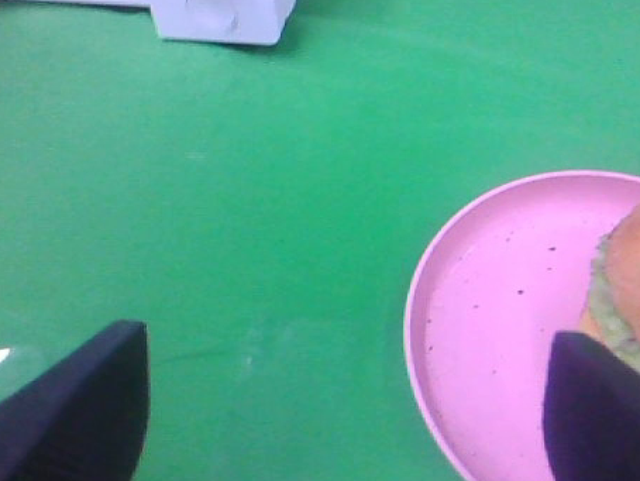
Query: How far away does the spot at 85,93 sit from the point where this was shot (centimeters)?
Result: It's roughly 50.8 centimeters from the lens.
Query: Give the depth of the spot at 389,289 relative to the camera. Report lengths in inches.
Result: I'd say 15.8 inches.
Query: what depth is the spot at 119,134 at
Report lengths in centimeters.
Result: Depth: 48.4 centimeters.
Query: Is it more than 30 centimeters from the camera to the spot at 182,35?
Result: yes
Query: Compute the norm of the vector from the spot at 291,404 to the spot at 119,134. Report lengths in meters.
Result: 0.228 meters or so.
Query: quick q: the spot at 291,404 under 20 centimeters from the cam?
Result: no
